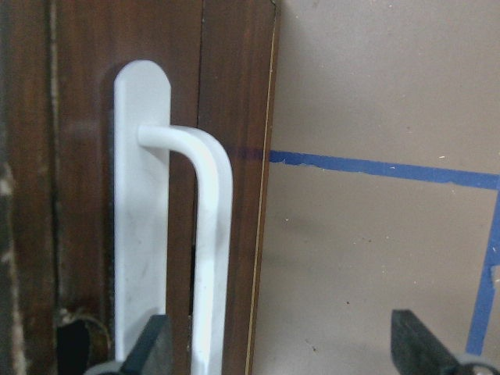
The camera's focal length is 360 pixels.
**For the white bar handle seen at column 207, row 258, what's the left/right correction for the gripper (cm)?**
2.7 centimetres left.

